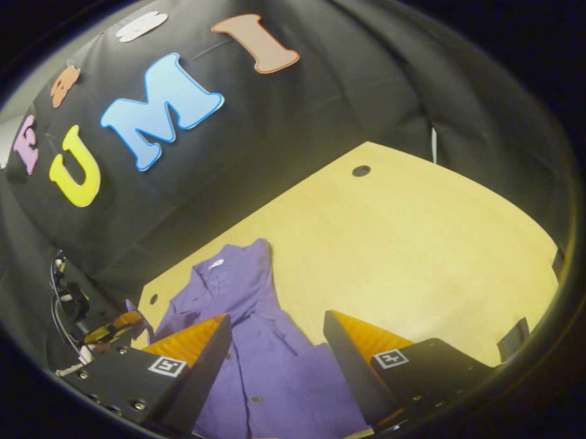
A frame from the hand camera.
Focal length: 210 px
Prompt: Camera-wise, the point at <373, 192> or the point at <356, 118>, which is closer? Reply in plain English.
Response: In the comparison between the point at <373, 192> and the point at <356, 118>, the closer to the camera is the point at <373, 192>.

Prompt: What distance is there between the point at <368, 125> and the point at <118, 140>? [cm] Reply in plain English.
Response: The estimated distance from the point at <118, 140> to the point at <368, 125> is 83.0 cm.

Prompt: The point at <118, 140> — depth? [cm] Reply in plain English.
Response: From the viewpoint of this photo, the point at <118, 140> is 41.1 cm away.

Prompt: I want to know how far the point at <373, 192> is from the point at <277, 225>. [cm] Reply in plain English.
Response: The point at <277, 225> lies at a distance from the point at <373, 192> of about 26.8 cm.

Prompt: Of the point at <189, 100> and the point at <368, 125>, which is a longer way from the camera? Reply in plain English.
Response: For the point at <189, 100> versus the point at <368, 125>, the deeper object is the point at <368, 125>.

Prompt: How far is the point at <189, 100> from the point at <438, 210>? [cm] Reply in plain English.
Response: A string stretched from the point at <189, 100> to the point at <438, 210> would measure 66.0 cm.

